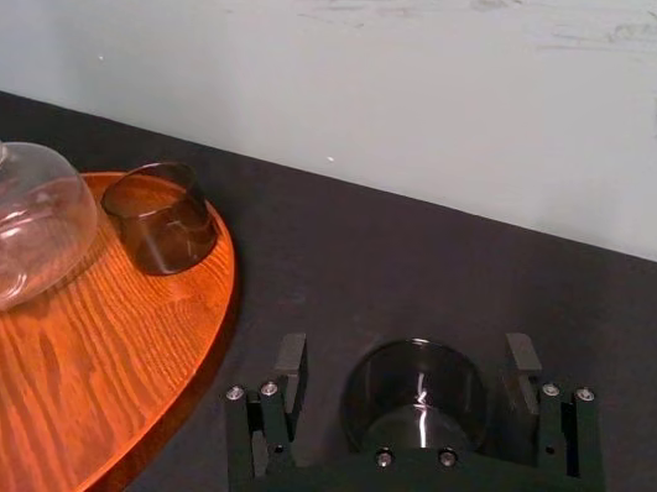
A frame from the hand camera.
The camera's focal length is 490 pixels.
A gripper closing on the brown cup seen at <161, 237> needs an opening of about 6.2 centimeters.
The brown cup seen at <161, 237> lies at a distance from the large round orange-brown wooden tray seen at <104, 361> of about 8.6 centimeters.
The brown cup seen at <161, 237> has a depth from the camera of 33.9 centimeters.
The depth of the large round orange-brown wooden tray seen at <104, 361> is 30.1 centimeters.
